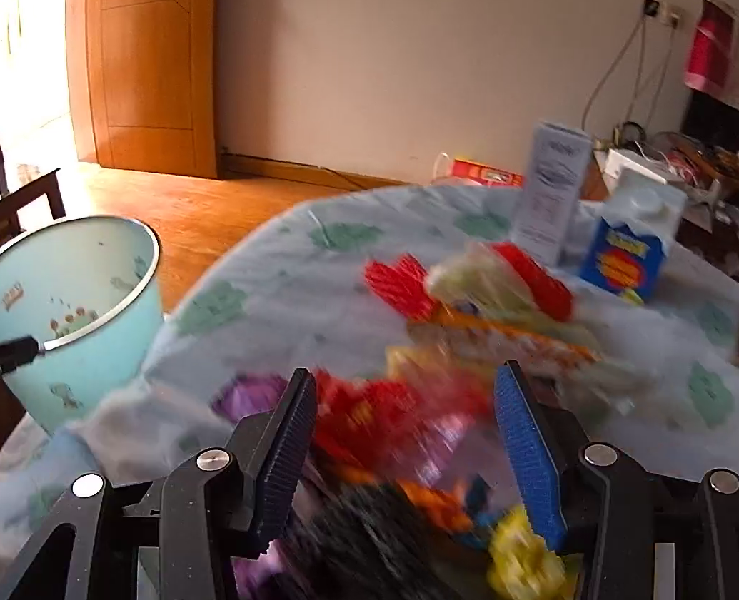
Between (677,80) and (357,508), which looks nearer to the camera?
(357,508)

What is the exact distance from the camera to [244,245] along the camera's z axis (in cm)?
38.2

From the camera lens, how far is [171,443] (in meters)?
0.21

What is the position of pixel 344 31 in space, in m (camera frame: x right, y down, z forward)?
(-0.115, -1.051, 1.501)

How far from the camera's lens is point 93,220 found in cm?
42.6

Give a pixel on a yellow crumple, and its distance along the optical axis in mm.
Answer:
(525, 570), 145 mm

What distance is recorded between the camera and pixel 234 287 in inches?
12.91

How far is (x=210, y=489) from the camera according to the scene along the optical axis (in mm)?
67

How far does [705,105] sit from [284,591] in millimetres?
1805

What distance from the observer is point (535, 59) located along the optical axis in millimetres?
1390

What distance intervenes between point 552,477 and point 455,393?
0.16m

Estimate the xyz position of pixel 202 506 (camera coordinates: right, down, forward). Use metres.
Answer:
(-0.027, 0.034, 0.062)

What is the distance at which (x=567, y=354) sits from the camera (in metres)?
0.22

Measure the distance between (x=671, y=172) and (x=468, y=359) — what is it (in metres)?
1.48

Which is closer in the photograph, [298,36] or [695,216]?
[695,216]

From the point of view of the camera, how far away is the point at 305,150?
1860 mm

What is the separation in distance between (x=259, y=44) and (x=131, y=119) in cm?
76.6
